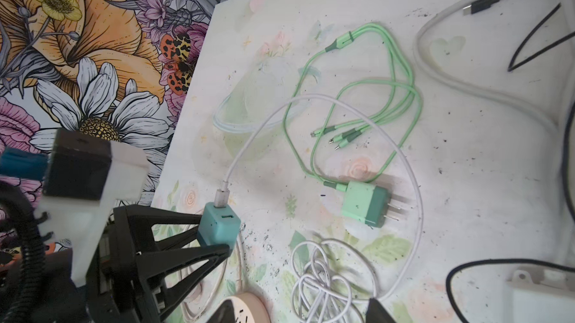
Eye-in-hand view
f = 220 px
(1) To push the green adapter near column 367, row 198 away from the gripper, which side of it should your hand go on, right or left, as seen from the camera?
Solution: left
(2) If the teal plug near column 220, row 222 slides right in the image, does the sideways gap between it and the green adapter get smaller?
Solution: yes
